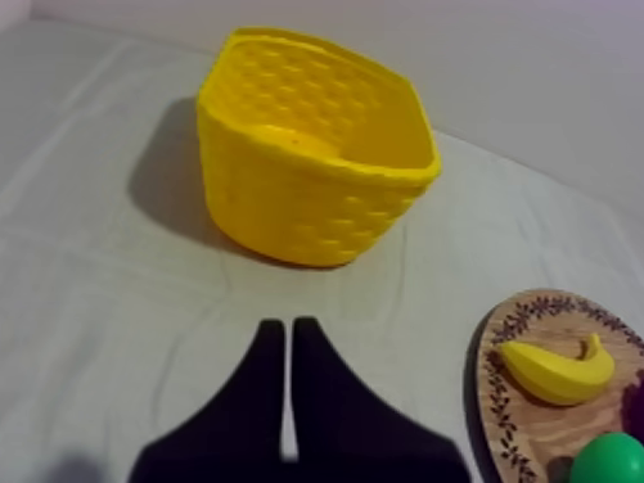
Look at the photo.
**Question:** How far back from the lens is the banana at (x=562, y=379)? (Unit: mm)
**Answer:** 348 millimeters

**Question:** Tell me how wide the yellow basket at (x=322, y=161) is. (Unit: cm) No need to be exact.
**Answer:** 17 centimeters

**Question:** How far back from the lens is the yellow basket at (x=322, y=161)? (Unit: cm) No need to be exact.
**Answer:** 32 centimeters

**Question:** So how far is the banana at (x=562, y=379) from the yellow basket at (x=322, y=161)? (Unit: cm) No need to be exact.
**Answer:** 26 centimeters

